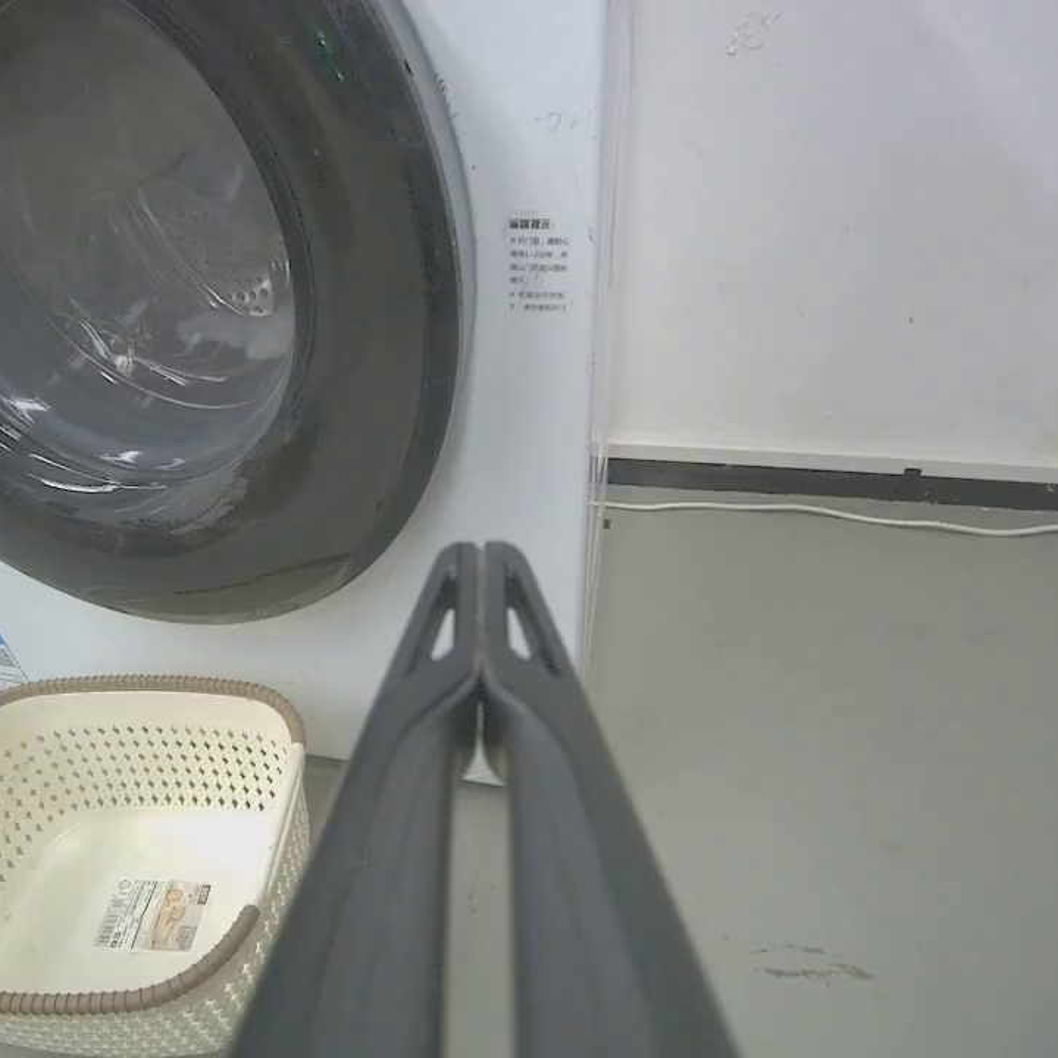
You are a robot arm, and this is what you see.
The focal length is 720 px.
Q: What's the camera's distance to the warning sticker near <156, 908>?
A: Roughly 57.3 cm.
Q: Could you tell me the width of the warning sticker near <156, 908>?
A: Roughly 5.2 cm.
